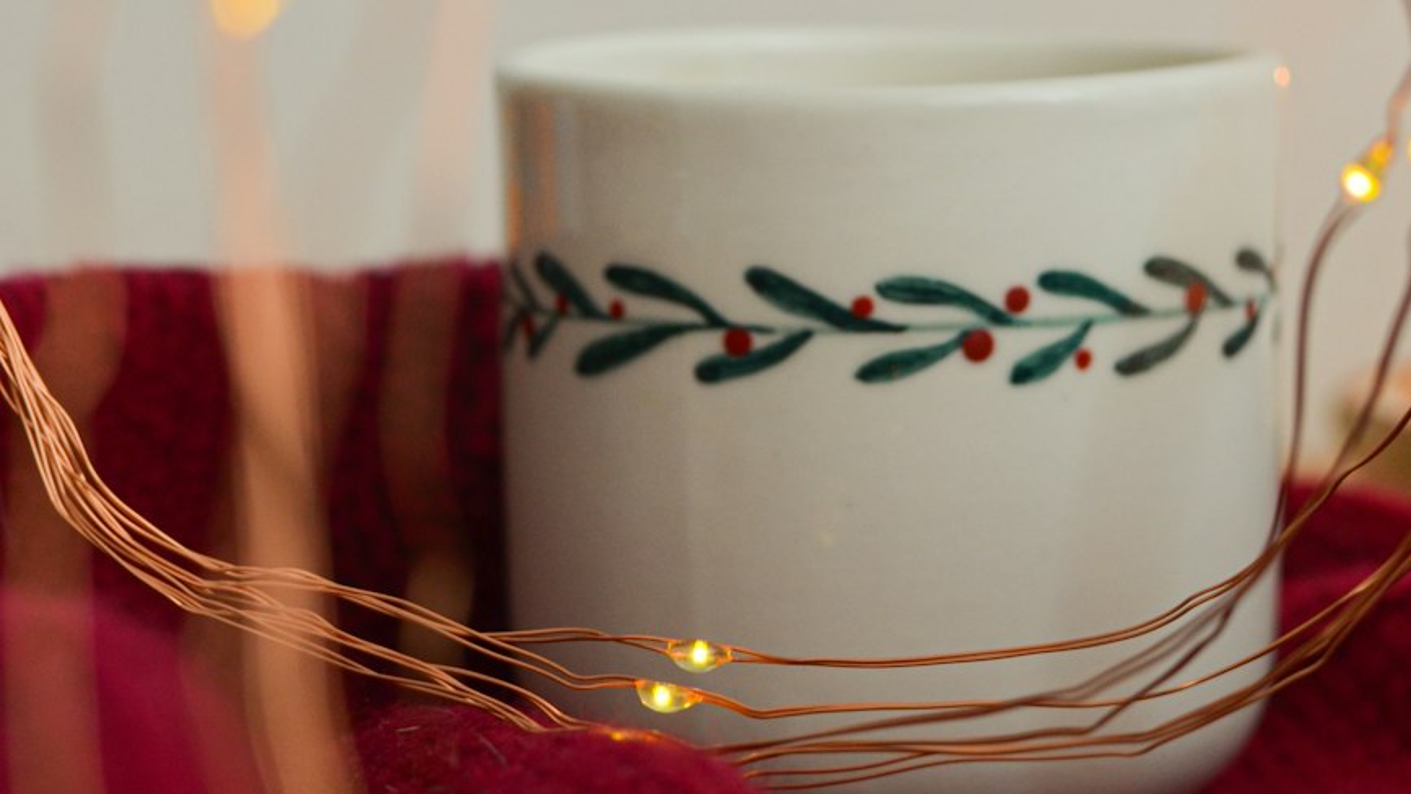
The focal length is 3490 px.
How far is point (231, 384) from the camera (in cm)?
38.3
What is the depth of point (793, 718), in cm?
32.9
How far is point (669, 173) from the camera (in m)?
0.338
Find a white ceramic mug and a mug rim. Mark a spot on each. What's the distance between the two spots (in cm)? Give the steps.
White ceramic mug: at (899, 392), depth ≈ 33.2 cm
Mug rim: at (866, 49), depth ≈ 41.1 cm
Offset in the image plane ≈ 3.0 cm
Depth offset = 41.1 - 33.2 = 7.9 cm
Straight-line distance = √(offset in the image plane² + depth offset²) = √(3.0² + 7.9²) = 8.5 cm
